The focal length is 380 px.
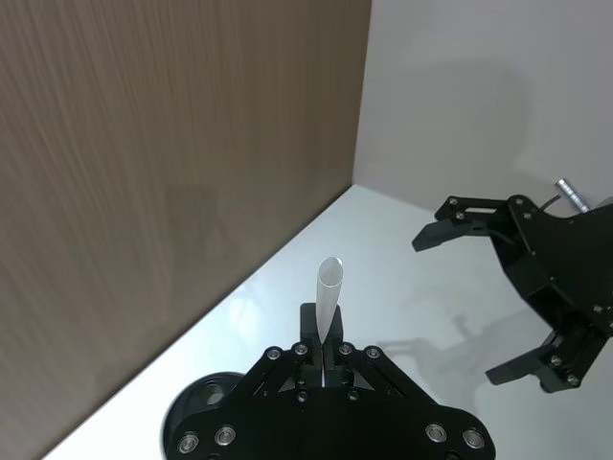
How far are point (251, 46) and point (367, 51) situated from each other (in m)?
0.292

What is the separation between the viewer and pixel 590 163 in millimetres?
515

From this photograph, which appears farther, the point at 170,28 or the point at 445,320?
the point at 445,320

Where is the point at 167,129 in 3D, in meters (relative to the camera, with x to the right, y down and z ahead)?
(-0.128, -0.094, 0.346)

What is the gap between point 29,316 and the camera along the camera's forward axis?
0.300 m

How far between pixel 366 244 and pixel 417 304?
0.148 meters

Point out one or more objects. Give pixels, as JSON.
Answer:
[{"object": "straw", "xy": [329, 292]}]

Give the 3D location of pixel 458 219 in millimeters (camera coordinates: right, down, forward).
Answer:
(88, -7, 217)

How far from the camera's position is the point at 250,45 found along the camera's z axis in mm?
394

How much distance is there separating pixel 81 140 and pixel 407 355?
41.7 cm

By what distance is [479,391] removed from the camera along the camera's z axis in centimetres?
44.5

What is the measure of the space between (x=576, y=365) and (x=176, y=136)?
0.347 meters

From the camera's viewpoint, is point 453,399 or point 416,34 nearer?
point 453,399

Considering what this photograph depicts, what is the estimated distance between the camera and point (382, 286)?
0.577 meters

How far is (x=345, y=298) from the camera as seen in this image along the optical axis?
1.783ft

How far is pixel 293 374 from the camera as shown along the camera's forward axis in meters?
0.145

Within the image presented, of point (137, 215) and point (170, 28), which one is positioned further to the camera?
point (137, 215)

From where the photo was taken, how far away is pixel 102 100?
11.15 inches
